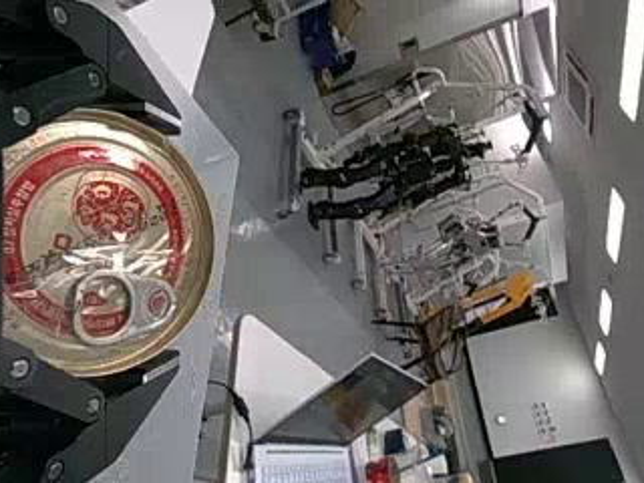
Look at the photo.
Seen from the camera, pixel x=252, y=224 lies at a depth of 2.4 m.
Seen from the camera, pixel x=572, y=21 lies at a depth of 4.2 m.
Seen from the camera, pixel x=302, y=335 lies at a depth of 2.6 m.
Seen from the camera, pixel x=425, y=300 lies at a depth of 5.0 m.
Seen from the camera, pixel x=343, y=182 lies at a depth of 3.0 m.
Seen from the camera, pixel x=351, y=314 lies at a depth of 3.4 m.
